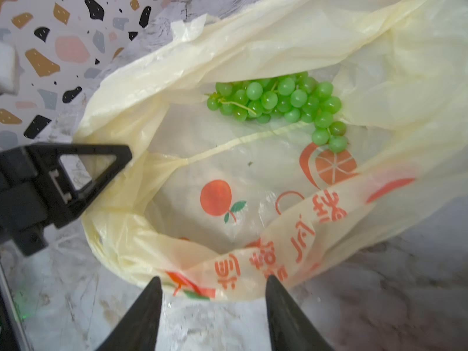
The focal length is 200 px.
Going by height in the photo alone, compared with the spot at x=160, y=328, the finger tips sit higher.
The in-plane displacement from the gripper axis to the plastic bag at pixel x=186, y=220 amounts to 3.7 cm left and 7.2 cm down.
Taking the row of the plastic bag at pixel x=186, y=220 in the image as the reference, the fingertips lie below it.
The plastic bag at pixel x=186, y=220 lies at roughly 25.0 cm from the camera.
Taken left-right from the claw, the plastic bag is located 3.7 cm left.
